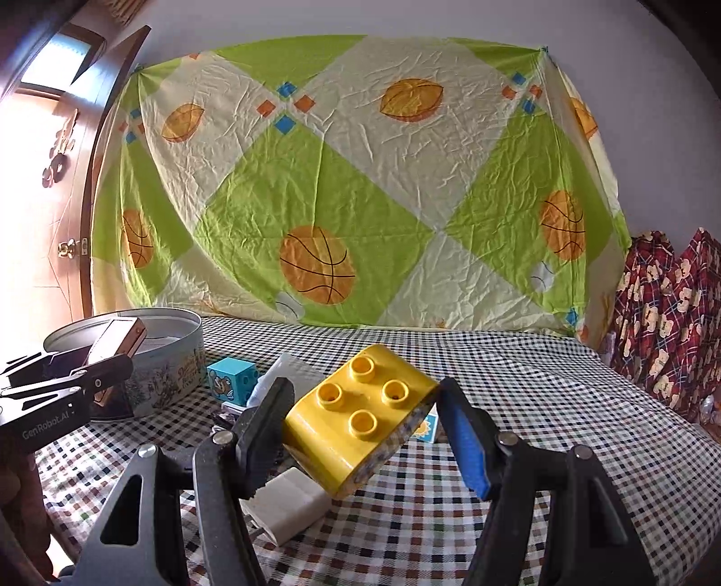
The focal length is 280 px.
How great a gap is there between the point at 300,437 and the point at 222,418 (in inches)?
5.79

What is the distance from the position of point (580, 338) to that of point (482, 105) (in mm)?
574

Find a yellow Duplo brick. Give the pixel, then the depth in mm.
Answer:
(360, 418), 82 mm

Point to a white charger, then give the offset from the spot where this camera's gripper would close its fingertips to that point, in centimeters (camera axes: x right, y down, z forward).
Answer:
[289,507], offset (-4.4, 7.7, -0.3)

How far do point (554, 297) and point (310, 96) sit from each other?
69.2cm

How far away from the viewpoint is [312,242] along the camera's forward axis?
20.81 inches

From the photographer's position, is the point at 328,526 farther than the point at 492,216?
No

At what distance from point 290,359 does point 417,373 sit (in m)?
0.194

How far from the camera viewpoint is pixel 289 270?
545mm

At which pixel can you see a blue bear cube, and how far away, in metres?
[231, 381], 0.217 metres

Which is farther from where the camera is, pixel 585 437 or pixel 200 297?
pixel 200 297

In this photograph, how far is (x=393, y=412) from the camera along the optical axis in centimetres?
8.5

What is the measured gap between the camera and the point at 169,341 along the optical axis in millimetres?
390

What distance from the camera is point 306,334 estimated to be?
0.521 meters

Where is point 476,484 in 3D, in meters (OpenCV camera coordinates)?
(0.032, 0.049, 0.062)

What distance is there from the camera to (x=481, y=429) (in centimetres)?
7.3

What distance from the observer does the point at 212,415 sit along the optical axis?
23.5 cm

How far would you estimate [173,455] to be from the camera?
60 mm

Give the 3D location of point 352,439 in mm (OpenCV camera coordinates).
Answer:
(-4, 39, 78)

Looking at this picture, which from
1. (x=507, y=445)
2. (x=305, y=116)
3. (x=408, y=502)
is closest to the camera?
(x=507, y=445)
